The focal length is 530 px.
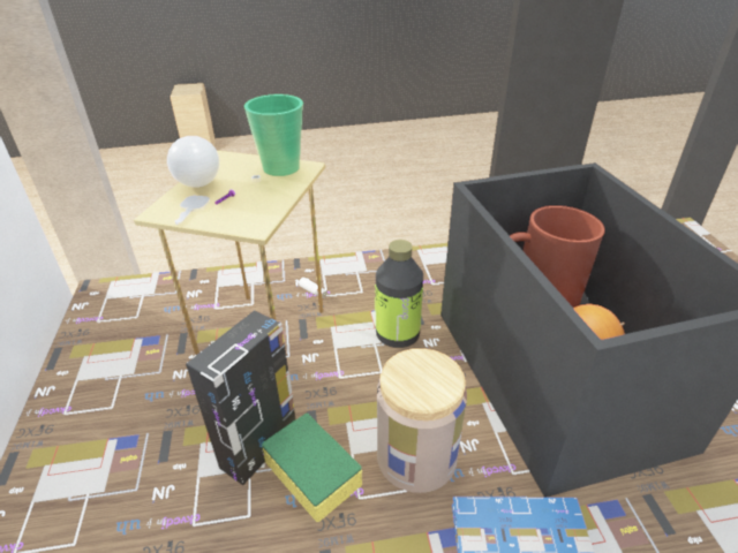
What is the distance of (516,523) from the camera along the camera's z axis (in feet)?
1.700

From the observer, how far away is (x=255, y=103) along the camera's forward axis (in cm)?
61.7

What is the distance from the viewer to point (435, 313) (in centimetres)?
78.8

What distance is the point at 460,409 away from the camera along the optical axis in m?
0.503

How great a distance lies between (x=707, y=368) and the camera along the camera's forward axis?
484 mm

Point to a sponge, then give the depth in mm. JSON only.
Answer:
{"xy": [313, 466], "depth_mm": 547}

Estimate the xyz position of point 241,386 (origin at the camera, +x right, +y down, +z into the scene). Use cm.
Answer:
(-12.2, 10.5, 50.4)

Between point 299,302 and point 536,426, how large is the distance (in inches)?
15.93

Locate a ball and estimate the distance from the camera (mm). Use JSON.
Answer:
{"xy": [193, 161], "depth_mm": 574}

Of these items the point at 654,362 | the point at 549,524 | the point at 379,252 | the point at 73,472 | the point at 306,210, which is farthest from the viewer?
the point at 306,210

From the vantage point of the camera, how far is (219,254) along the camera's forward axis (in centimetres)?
253.4

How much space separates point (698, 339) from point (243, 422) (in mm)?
424

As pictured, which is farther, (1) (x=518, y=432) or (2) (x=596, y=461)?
(1) (x=518, y=432)

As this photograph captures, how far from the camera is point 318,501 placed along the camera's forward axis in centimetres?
51.6

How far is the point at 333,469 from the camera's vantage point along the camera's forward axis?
0.544 m

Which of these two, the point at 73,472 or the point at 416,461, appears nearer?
the point at 416,461

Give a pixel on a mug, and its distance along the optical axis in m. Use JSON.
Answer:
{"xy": [562, 254], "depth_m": 0.607}

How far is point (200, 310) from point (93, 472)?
277 mm

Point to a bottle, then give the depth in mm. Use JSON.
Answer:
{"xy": [399, 296], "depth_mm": 675}

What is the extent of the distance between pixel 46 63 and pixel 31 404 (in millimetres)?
1133

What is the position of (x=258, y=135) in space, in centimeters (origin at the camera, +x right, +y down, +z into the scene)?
(-12.5, -16.1, 59.9)
